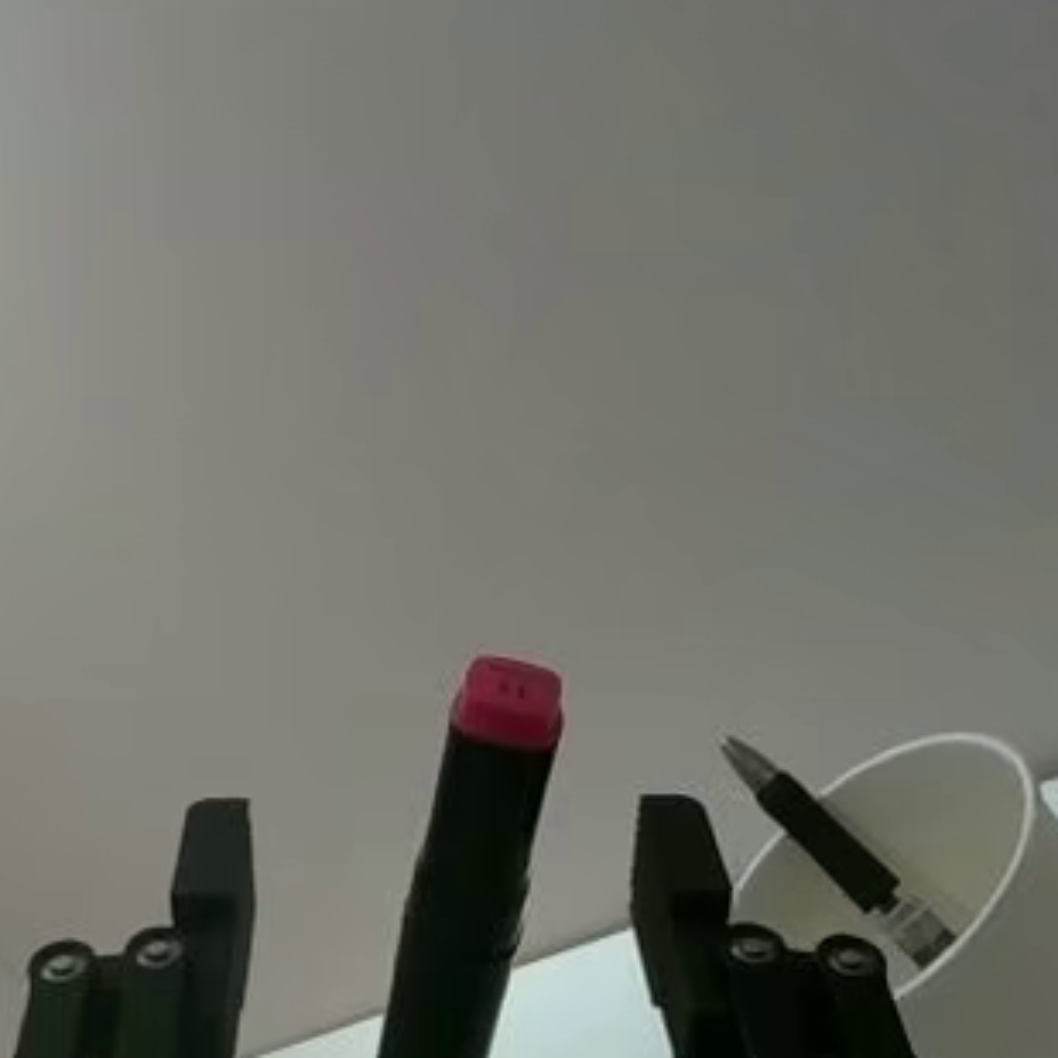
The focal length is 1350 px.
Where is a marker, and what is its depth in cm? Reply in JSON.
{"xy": [463, 874], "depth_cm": 15.9}
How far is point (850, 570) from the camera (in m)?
0.465
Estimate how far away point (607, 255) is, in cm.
43.7
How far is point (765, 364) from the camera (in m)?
0.435
